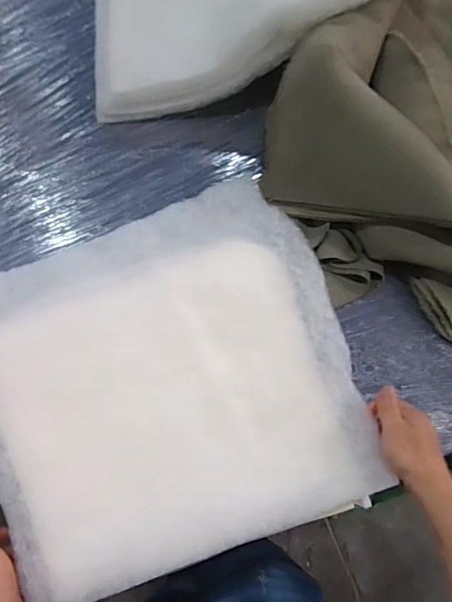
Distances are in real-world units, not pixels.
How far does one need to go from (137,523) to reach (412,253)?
56.5 cm

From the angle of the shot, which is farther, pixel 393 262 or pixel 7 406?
pixel 393 262

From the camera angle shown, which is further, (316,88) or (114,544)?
(316,88)

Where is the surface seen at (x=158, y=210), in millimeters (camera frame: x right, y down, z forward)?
(-113, -130, 717)

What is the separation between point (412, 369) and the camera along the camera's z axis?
69.4 cm

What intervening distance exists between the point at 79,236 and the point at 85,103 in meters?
0.223

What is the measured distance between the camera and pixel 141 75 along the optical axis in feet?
2.309

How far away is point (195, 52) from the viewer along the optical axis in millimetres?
720

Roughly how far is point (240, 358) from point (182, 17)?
0.505 meters

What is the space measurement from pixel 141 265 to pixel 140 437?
24.7cm

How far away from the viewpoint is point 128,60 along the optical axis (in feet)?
2.331

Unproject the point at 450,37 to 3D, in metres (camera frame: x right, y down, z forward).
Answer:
(0.319, -0.367, 0.807)

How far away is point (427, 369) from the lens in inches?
27.40

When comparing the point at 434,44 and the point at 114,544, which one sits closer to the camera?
the point at 114,544

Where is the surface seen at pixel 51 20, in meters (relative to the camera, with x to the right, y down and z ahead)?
(-0.294, -0.436, 0.792)

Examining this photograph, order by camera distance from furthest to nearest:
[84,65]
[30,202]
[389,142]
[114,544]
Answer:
[84,65], [30,202], [389,142], [114,544]

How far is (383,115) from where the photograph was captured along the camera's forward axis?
2.041 ft

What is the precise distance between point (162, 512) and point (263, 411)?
200mm

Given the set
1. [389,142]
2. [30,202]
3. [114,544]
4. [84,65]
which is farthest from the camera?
[84,65]

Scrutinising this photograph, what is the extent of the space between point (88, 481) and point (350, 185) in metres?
0.541

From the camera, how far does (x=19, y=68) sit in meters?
0.765

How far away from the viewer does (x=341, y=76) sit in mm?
636

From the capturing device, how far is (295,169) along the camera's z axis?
2.250 feet
